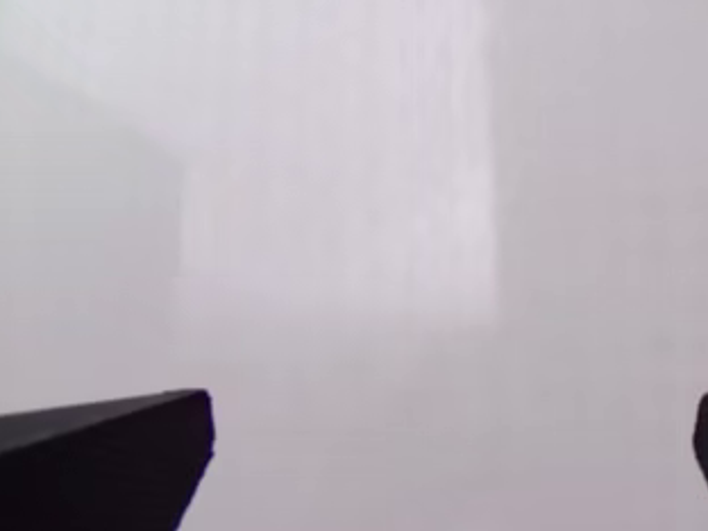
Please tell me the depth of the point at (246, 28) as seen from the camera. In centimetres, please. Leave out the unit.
73.7
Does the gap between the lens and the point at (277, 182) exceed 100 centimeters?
No.
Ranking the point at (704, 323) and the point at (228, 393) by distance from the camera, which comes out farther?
point at (228, 393)
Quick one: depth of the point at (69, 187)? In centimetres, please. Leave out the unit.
77.2
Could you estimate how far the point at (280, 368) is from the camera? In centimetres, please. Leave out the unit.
70.0
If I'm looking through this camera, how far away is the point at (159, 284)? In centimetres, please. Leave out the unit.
73.7
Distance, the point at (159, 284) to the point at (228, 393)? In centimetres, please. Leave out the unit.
12.4
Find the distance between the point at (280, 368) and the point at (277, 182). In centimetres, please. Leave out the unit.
16.9
